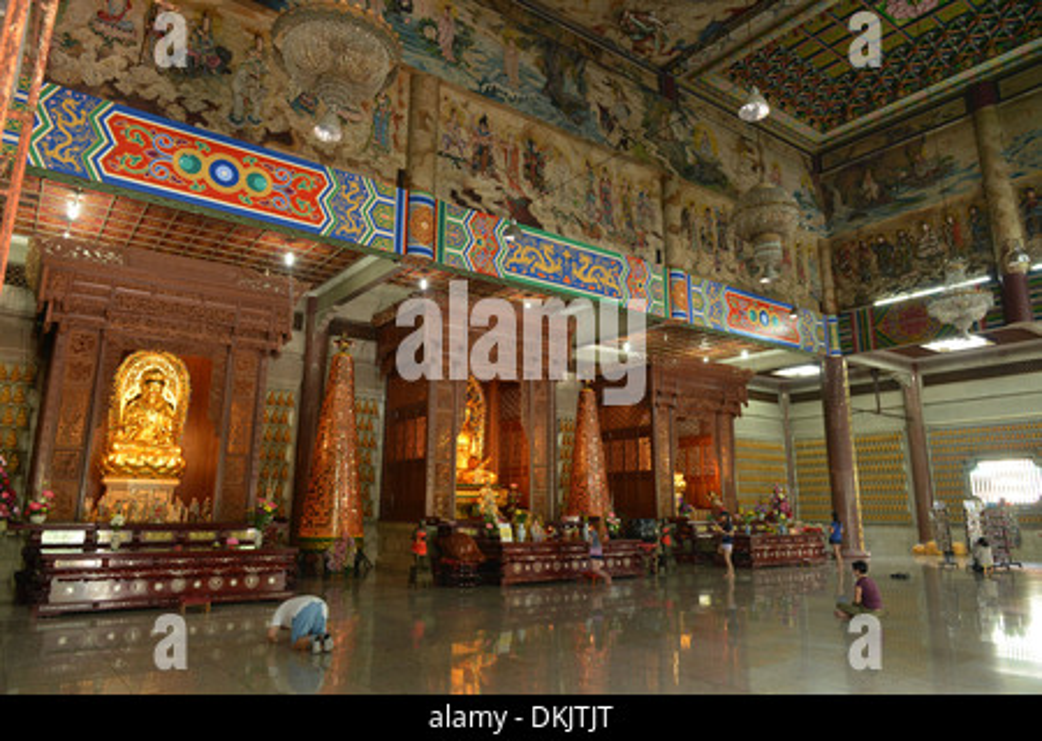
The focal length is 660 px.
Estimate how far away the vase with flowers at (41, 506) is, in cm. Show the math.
Edges: (47, 488), (31, 523)
Physical span ~ 40.1 cm
Span in the image = sqrt((47 - 31)**2 + (523 - 488)**2) = 38 px
Distance from the camera = focal length * physical span / span in the image = 660 * 40.1 / 38 = 696.5 cm
